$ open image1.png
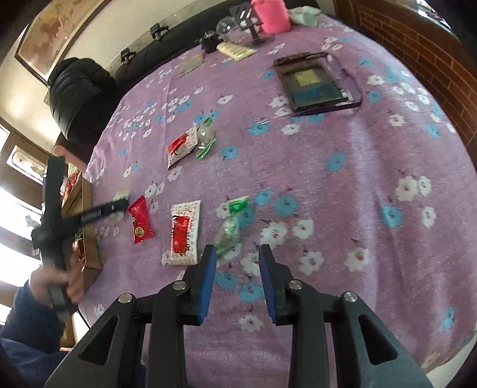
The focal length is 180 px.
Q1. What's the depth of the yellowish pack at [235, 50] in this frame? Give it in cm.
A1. 31.1 centimeters.

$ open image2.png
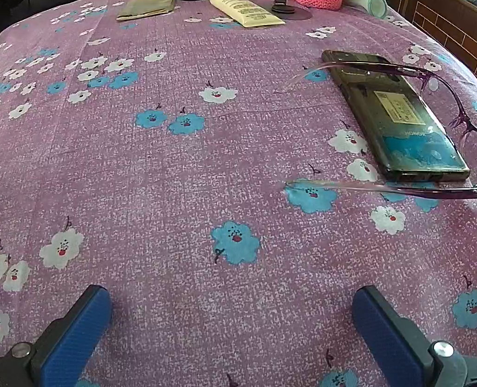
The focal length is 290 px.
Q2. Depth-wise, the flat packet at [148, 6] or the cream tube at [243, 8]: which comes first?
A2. The cream tube.

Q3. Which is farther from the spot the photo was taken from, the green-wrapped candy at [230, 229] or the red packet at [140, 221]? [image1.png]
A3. The red packet.

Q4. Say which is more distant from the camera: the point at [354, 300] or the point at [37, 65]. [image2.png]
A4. The point at [37, 65].

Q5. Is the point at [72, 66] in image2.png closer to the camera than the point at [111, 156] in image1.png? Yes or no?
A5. Yes.

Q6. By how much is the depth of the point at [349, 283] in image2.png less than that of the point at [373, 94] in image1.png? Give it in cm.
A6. 3.6 centimeters.

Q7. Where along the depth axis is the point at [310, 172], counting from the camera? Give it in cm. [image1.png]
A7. 16.2 centimeters.

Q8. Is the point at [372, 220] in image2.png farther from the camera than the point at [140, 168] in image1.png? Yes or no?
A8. No.

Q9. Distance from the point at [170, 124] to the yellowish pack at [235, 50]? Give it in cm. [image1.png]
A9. 23.2 centimeters.

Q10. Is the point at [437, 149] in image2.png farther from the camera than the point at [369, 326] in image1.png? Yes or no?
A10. Yes.

